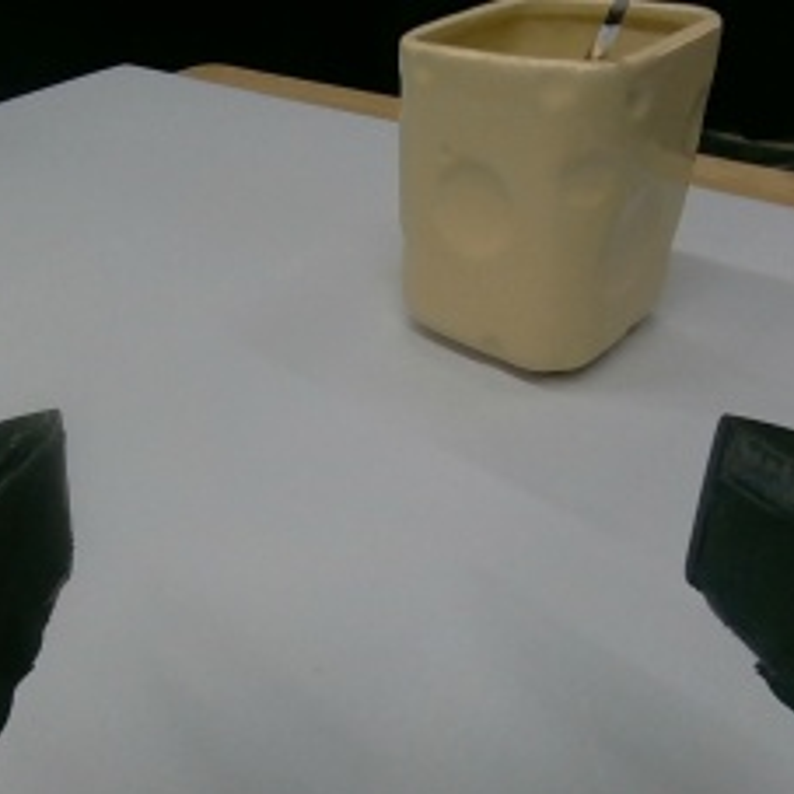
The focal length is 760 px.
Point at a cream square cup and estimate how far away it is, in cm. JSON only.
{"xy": [547, 134], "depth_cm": 22.1}
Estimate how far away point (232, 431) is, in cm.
27.2
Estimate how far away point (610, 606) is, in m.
0.201
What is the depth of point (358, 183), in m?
0.438
